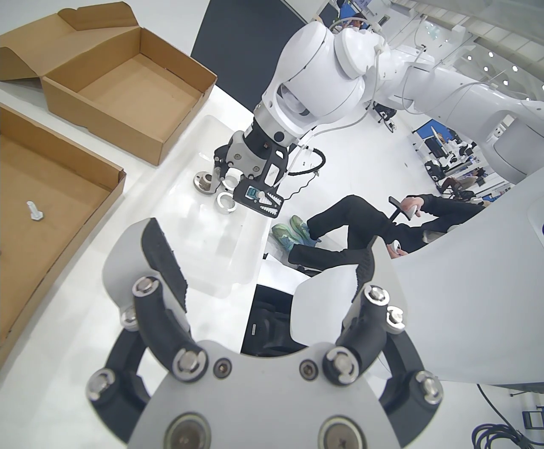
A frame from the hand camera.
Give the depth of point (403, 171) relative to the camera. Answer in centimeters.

426.9 cm

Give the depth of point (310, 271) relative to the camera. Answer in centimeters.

138.8 cm

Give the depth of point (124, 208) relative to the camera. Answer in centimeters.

34.3 cm

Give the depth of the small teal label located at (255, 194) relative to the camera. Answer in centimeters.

27.6 cm

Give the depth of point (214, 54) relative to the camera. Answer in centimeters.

97.6 cm

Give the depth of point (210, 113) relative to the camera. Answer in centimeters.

55.9 cm

